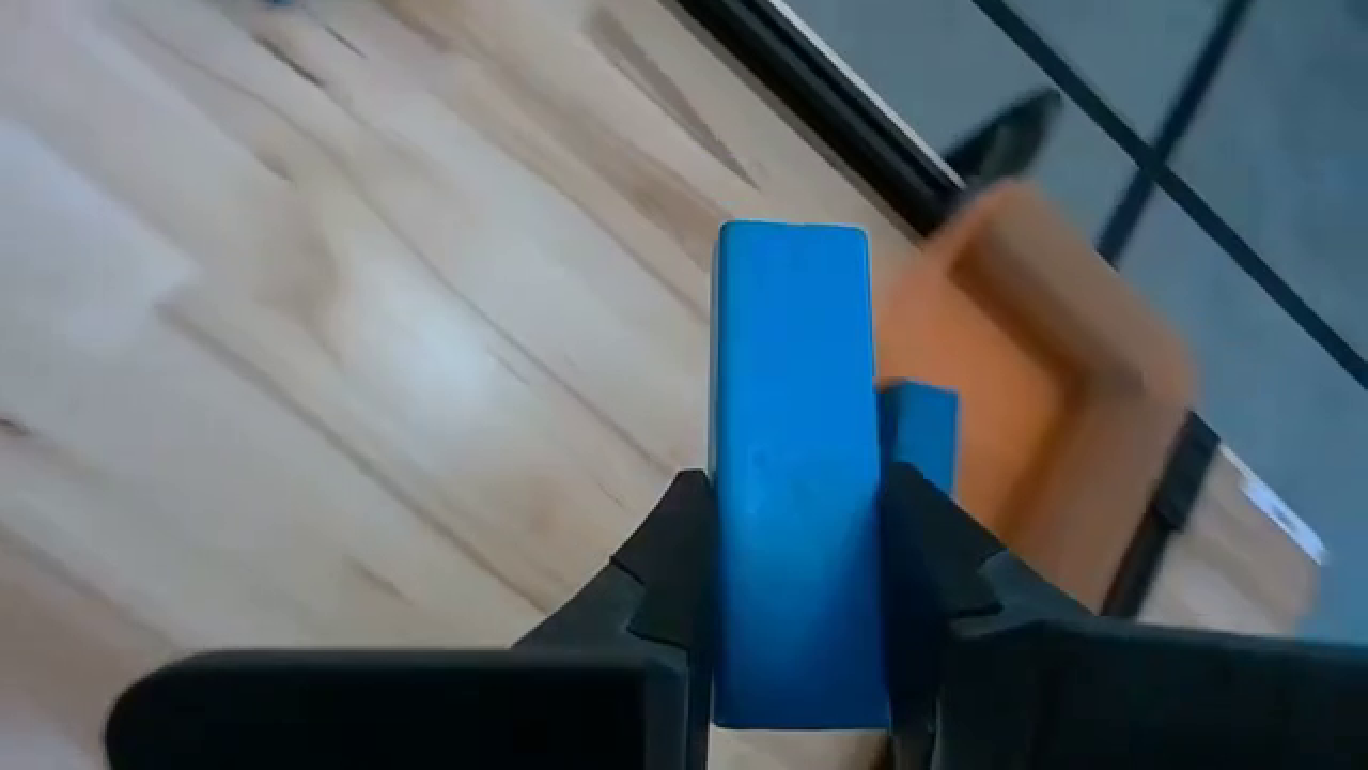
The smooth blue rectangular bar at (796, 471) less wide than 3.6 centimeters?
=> yes
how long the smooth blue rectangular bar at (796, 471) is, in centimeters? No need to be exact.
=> It comes to about 7 centimeters.
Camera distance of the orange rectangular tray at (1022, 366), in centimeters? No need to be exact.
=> About 35 centimeters from the camera.
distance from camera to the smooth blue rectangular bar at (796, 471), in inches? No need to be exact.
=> Around 4 inches.
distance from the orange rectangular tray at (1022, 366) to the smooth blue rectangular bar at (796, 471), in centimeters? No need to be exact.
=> Just about 30 centimeters.
